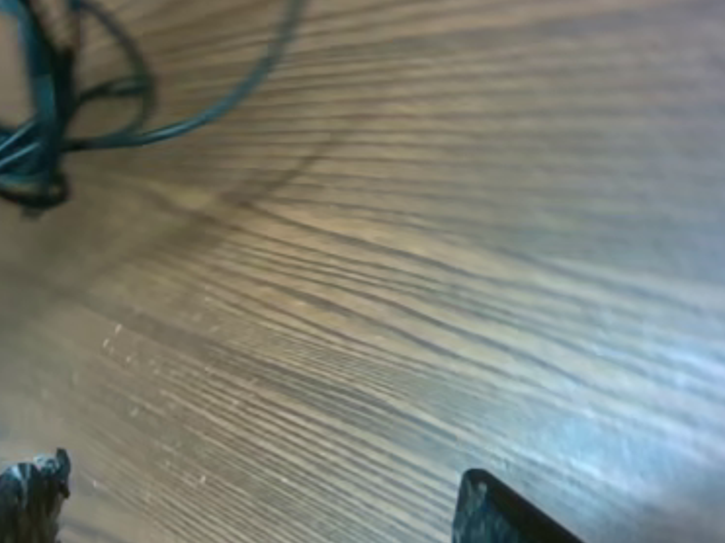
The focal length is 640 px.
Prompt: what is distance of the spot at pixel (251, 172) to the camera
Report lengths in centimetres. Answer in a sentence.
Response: In this image, the depth of the spot at pixel (251, 172) is roughly 31.9 centimetres.

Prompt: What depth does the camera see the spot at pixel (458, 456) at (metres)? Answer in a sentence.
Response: The z-distance from the camera to the spot at pixel (458, 456) is 0.241 metres.

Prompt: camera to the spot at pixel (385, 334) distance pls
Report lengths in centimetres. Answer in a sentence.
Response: The depth of the spot at pixel (385, 334) is 26.5 centimetres.

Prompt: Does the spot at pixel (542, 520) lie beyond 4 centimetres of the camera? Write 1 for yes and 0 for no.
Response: 1

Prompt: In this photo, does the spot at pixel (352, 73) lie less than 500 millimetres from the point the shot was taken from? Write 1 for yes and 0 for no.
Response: 1

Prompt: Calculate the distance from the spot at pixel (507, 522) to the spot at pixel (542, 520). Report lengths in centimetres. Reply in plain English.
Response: Straight-line distance, the spot at pixel (507, 522) to the spot at pixel (542, 520): 0.4 centimetres.

